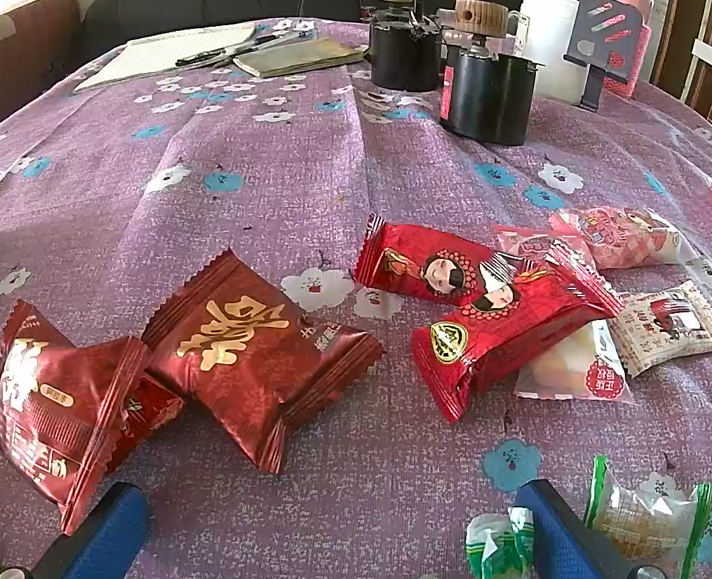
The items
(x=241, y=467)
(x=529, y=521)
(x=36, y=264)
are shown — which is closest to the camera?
(x=529, y=521)

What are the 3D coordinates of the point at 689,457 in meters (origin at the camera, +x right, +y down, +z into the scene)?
(0.121, 0.053, 0.112)

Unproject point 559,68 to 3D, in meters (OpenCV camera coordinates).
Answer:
(0.179, -0.202, 0.317)

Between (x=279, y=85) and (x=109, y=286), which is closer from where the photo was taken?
(x=109, y=286)

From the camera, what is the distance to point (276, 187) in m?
0.206

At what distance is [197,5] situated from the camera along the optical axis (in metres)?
1.134

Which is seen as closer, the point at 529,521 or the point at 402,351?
the point at 529,521

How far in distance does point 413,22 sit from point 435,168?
0.174m

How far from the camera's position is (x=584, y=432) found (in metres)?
0.121

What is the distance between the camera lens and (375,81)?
1.099 ft

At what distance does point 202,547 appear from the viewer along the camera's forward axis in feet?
0.302

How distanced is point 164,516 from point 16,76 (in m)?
1.597

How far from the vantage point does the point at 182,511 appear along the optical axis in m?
0.099

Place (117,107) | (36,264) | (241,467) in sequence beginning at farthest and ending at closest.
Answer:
(117,107) > (36,264) > (241,467)

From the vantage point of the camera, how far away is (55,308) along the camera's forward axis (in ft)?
0.490

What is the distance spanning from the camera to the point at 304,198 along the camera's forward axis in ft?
0.652

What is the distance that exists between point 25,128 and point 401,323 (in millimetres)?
408

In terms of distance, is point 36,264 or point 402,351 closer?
point 402,351

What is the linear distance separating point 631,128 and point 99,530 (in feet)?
1.452

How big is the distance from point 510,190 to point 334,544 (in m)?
0.189

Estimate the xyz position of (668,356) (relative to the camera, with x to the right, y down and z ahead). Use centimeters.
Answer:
(12.2, 2.0, 13.6)

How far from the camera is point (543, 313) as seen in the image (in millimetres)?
119

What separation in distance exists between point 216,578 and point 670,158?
0.397 metres
